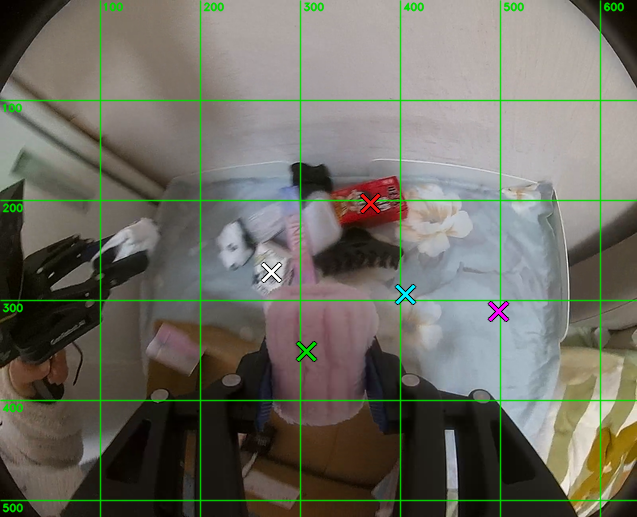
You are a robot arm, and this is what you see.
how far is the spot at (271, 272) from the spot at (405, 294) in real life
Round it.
17 centimeters

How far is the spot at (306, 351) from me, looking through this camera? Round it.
9 centimeters

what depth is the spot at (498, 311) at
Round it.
24 centimeters

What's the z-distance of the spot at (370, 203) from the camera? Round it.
30 centimeters

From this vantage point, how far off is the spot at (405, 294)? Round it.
29 centimeters

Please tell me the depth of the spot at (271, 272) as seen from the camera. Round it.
31 centimeters

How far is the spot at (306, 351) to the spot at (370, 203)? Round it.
25 centimeters

